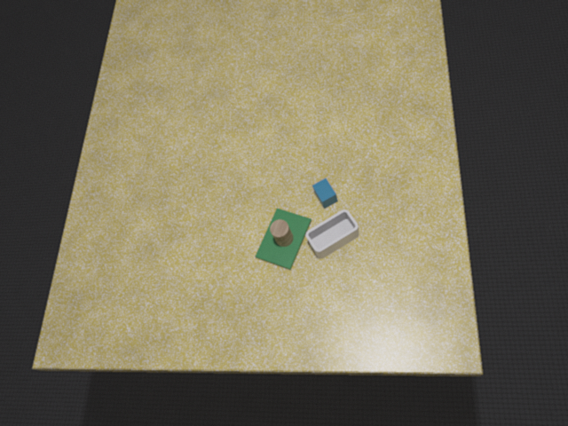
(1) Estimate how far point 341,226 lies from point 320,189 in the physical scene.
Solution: 8 centimetres
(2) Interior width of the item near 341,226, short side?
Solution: 4 centimetres
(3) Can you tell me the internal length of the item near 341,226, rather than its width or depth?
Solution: 8 centimetres
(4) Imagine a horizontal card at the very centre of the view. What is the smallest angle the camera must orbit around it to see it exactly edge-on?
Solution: 63°
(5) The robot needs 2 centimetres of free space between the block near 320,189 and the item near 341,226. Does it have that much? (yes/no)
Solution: yes
